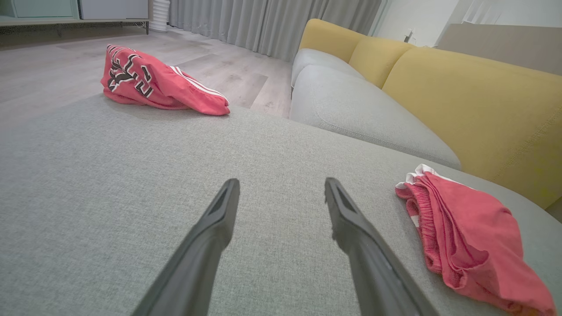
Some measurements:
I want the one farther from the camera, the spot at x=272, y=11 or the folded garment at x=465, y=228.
spot at x=272, y=11
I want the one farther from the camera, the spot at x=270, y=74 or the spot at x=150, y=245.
spot at x=270, y=74
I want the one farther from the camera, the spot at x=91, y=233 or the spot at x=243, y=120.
spot at x=243, y=120
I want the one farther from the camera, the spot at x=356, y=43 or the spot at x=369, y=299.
spot at x=356, y=43
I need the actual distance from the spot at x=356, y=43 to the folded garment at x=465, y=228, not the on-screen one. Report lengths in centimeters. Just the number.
287.7
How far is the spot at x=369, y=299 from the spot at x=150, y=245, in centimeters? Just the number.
17.4
